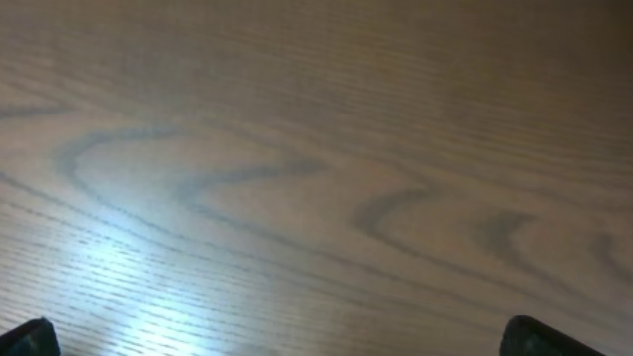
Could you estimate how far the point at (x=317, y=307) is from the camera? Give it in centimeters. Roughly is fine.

The depth is 35 centimetres.

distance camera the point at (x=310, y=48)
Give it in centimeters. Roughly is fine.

About 34 centimetres.

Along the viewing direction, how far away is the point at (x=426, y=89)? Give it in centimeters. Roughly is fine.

Approximately 34 centimetres.

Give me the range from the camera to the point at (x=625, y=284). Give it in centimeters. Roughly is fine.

It's roughly 36 centimetres from the lens.

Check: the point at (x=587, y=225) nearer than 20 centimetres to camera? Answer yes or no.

no

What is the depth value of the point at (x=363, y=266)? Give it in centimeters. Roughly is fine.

The camera is 35 centimetres from the point at (x=363, y=266).

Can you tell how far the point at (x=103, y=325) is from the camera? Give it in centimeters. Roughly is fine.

Approximately 35 centimetres.

